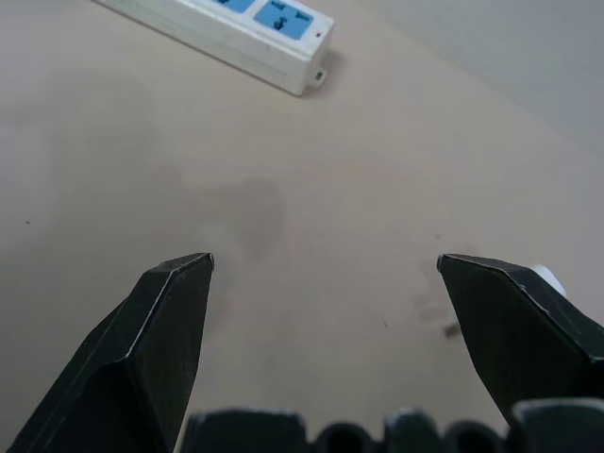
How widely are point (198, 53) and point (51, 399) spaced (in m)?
0.269

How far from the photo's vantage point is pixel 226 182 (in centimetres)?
22.9

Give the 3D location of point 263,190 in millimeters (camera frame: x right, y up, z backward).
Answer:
(-21, 22, -233)

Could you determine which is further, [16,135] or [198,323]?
[16,135]

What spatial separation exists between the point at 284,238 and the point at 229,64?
0.144 m

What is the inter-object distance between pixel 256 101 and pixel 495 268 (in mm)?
223

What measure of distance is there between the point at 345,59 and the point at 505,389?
0.295m

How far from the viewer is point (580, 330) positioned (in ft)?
0.198

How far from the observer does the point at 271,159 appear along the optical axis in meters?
0.245

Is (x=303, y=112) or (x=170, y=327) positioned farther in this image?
(x=303, y=112)

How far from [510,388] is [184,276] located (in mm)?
70

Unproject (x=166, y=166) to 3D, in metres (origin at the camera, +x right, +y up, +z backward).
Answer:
(-0.079, 0.036, -0.224)

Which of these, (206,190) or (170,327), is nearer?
(170,327)

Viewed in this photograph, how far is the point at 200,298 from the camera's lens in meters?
0.093

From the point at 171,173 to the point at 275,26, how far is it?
12.8 cm

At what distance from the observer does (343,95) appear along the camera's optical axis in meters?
0.291

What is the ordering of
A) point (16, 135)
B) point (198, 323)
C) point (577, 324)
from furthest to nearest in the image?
point (16, 135) > point (198, 323) > point (577, 324)

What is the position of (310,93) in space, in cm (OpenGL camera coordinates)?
(1.0, 10.0, -28.2)

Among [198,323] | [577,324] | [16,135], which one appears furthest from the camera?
[16,135]

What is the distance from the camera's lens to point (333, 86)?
293 mm

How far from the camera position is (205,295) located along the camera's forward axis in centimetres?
9.8

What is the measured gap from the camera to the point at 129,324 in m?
0.063

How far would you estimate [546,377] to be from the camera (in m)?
0.063
